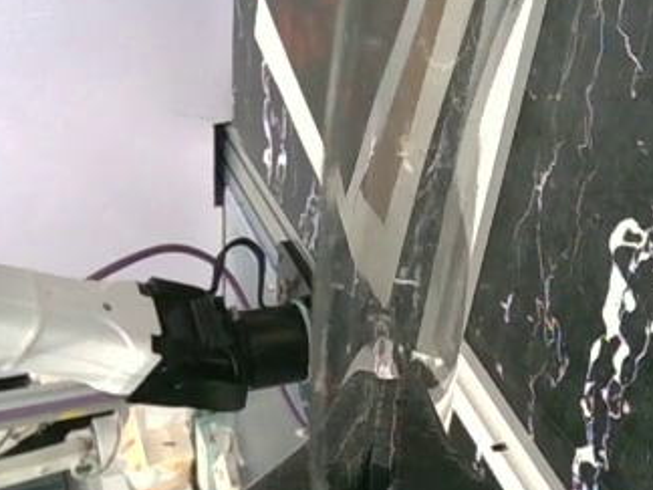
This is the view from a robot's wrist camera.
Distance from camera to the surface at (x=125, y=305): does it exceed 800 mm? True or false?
False
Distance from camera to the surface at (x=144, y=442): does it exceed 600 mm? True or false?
True
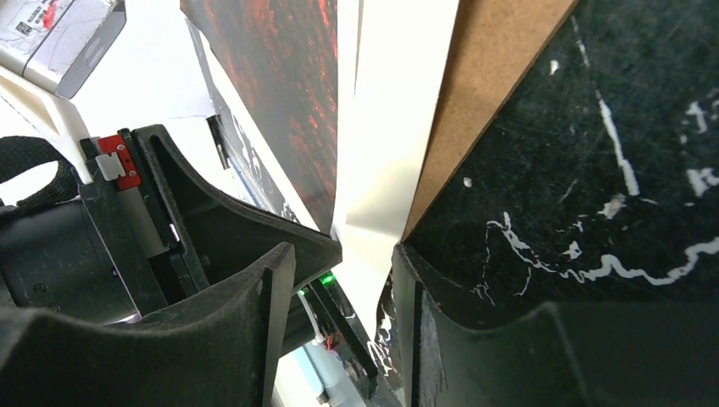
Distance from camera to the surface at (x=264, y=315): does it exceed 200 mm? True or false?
False
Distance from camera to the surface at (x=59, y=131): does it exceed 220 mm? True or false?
False
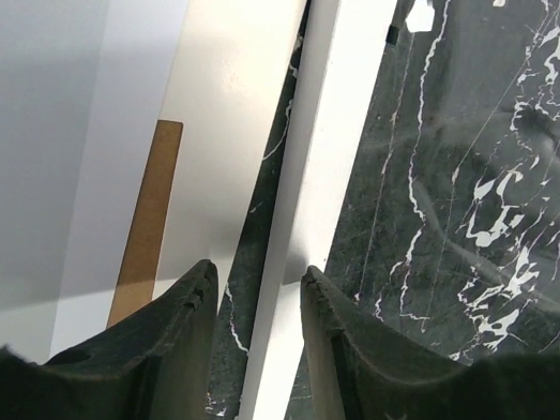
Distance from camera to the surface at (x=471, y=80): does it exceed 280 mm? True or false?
False
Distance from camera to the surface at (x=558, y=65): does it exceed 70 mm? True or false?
True
